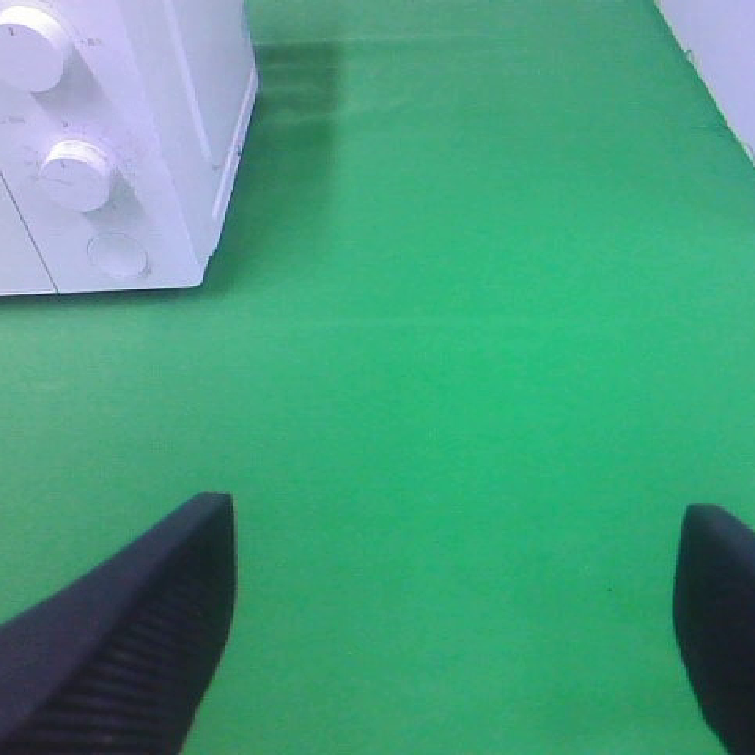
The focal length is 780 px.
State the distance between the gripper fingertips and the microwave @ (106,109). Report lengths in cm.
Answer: 39.9
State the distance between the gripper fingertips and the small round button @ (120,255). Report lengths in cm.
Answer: 44.5
